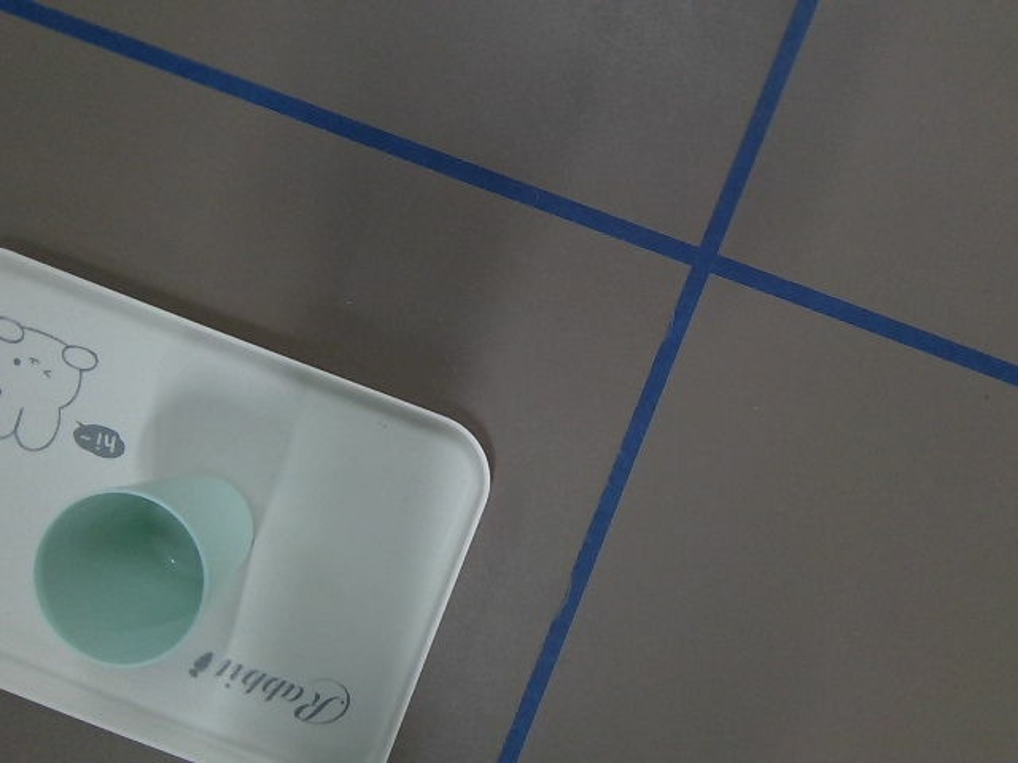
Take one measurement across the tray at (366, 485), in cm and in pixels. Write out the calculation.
Real size: about 22.6 cm
Edges: (107, 729), (254, 346)
Apparent size = sqrt((254 - 107)^2 + (729 - 346)^2) = 410 px
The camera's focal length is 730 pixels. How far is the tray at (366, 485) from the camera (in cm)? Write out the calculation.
Distance from the camera = focal length * real size / apparent size = 730 * 22.6 / 410 = 40.2 cm
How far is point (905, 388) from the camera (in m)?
0.385
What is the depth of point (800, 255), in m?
0.380
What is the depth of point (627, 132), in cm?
37.6
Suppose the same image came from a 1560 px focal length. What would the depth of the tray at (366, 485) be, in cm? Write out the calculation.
Distance from the camera = focal length * real size / apparent size = 1560 * 22.6 / 410 = 86.0 cm
